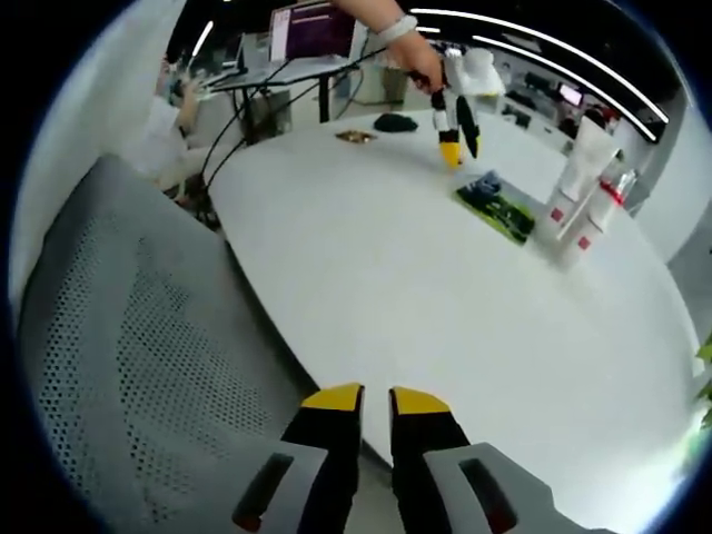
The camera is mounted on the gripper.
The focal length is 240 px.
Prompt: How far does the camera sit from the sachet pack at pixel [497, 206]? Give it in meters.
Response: ~0.286 meters

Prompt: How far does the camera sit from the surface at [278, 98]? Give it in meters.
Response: ~1.408 meters

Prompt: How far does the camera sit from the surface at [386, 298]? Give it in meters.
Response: ~0.196 meters

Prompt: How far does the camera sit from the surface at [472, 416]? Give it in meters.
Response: ~0.141 meters

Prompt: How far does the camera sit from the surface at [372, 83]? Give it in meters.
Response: ~2.499 meters

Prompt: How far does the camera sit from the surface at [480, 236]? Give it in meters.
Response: ~0.252 meters

